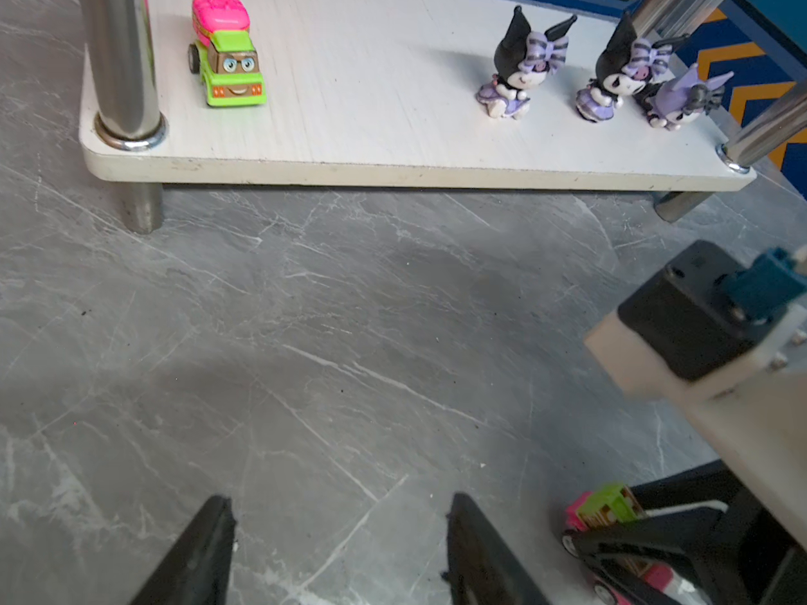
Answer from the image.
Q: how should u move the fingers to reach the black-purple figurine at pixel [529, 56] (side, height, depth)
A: right by 111 mm, then up by 80 mm, then forward by 219 mm
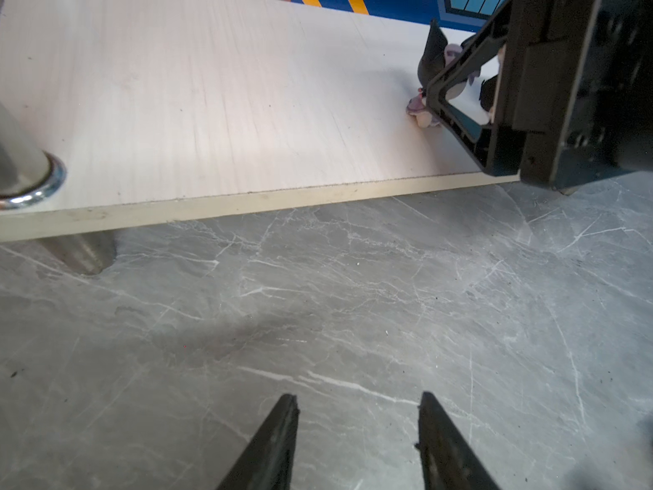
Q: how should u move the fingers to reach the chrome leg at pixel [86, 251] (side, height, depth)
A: left by 148 mm, then up by 17 mm, then forward by 74 mm
